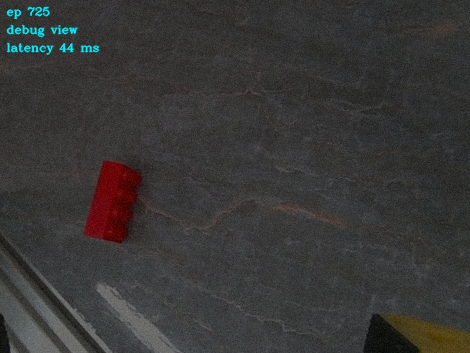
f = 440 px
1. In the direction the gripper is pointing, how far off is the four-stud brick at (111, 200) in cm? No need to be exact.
24 centimeters
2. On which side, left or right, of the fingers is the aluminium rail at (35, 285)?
Left
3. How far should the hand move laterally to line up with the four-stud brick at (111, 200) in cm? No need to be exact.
Left: 6 centimeters
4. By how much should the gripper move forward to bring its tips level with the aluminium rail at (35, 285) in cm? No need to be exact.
24 centimeters
